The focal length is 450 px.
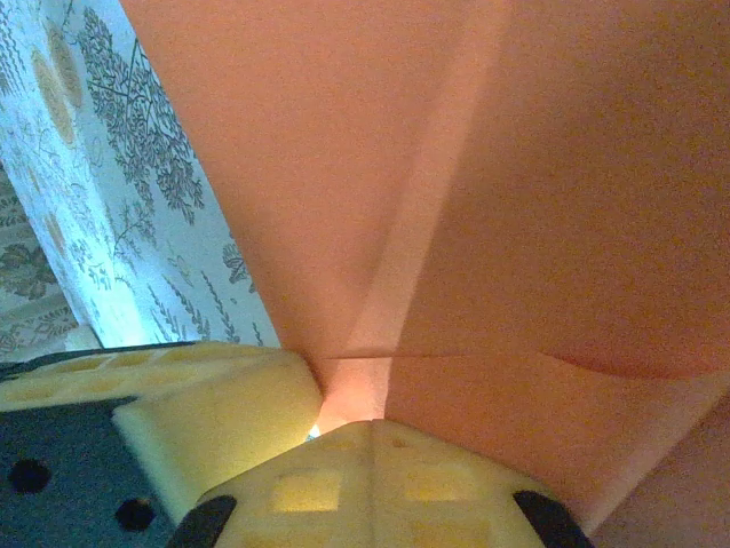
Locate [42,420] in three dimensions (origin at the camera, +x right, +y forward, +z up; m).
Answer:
(-0.051, 0.070, -0.023)

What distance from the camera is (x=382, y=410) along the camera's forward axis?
0.293 feet

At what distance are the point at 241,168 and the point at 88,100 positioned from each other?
10.5 cm

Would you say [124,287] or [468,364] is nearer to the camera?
[468,364]

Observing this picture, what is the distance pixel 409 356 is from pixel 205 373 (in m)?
0.041

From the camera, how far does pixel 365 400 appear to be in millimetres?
93

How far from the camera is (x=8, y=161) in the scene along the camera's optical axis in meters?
0.406

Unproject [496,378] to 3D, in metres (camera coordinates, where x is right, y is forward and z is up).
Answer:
(0.019, 0.063, -0.015)

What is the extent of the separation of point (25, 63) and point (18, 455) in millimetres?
215

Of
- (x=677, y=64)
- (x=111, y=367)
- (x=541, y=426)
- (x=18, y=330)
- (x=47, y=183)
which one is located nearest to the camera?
(x=677, y=64)

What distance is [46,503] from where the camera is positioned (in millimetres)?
71

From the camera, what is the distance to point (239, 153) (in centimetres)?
9.3

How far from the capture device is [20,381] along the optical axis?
0.092m

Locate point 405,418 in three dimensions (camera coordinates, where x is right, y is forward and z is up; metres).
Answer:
(0.008, 0.085, -0.027)

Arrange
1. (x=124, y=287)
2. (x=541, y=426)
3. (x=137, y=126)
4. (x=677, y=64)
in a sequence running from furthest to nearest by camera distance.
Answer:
1. (x=124, y=287)
2. (x=137, y=126)
3. (x=541, y=426)
4. (x=677, y=64)

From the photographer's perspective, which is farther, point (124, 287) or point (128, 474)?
point (124, 287)

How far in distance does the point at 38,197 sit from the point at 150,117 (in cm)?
30.7

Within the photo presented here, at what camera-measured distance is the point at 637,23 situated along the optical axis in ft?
0.121

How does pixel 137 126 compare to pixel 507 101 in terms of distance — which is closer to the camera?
pixel 507 101

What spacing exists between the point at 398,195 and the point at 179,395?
0.051 metres

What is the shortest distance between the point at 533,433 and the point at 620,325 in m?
0.022

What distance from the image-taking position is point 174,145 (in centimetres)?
11.7

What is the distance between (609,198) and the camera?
0.044 meters
